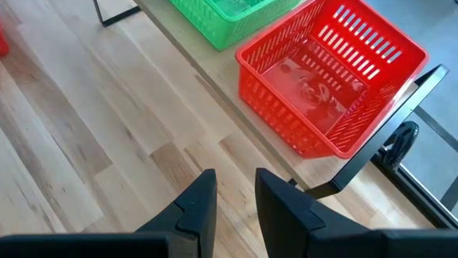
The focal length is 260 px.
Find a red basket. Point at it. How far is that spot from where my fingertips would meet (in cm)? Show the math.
Where the fingertips would meet: at (238, 179), depth ≈ 10.9 cm
Red basket: at (330, 65), depth ≈ 28.4 cm
Ahead = object depth - fingertip depth = 28.4 - 10.9 = 17.5 cm
Right of the fingertips ≈ 11.8 cm
Down from the fingertips ≈ -9.6 cm
Total distance = √(ahead² + right² + down²) = √(17.5² + 11.8² + (-9.6)²) = 23.2 cm
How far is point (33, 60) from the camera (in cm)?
38.6
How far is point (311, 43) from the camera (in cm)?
29.1
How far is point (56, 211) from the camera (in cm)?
31.6
